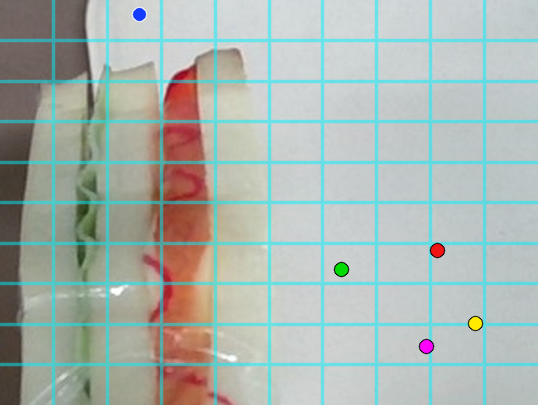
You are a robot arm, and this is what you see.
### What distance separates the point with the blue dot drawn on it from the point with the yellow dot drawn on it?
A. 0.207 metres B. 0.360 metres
A

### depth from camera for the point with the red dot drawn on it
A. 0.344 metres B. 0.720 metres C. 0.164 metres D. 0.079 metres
A

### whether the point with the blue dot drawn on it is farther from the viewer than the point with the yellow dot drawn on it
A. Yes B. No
B

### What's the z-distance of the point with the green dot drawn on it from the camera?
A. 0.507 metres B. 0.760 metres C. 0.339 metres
C

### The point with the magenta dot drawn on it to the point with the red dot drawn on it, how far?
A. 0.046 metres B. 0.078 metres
A

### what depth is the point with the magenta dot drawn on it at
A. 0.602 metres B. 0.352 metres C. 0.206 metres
B

